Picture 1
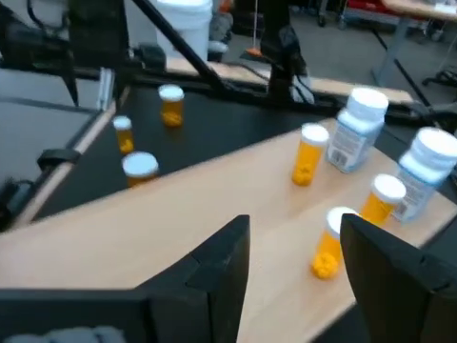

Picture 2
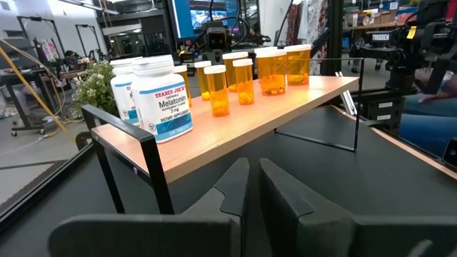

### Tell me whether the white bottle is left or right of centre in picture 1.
right

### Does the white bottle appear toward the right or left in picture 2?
left

